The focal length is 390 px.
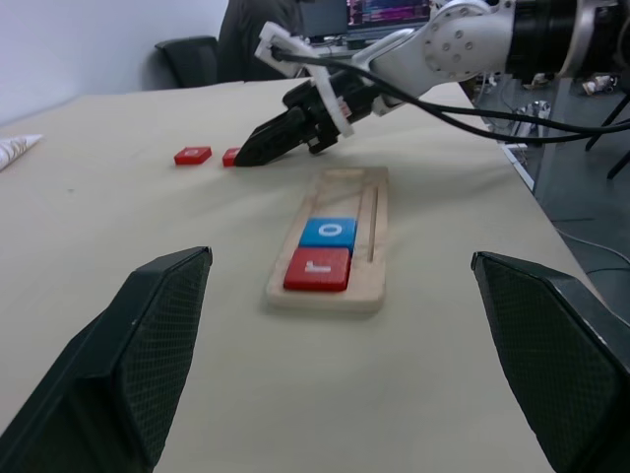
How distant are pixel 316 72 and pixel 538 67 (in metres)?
0.163

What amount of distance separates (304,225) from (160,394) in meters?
0.198

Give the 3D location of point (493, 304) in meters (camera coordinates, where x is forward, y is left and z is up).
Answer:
(0.093, -0.043, -0.016)

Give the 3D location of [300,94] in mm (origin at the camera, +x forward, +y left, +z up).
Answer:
(340, 12, 126)

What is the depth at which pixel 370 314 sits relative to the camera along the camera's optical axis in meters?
0.200

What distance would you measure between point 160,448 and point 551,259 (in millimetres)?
220

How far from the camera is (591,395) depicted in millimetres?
61

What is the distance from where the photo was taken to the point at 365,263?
22.0 cm

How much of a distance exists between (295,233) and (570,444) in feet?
0.665

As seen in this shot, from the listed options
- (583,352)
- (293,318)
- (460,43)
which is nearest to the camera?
(583,352)

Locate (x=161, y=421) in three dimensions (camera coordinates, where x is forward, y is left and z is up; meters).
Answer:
(0.071, 0.028, -0.034)

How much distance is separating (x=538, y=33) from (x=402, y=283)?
0.659ft

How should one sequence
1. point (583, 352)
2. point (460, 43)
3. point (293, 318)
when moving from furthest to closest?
point (460, 43), point (293, 318), point (583, 352)

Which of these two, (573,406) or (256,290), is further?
(256,290)

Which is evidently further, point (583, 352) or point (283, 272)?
point (283, 272)

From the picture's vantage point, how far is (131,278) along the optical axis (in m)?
0.074

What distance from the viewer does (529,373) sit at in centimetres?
7.7

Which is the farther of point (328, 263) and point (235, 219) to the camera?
point (235, 219)

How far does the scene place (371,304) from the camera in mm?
199

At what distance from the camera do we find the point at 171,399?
0.075 meters

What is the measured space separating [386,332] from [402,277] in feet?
0.140

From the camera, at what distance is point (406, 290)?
21.0 cm

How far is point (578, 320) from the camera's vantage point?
6.5 centimetres
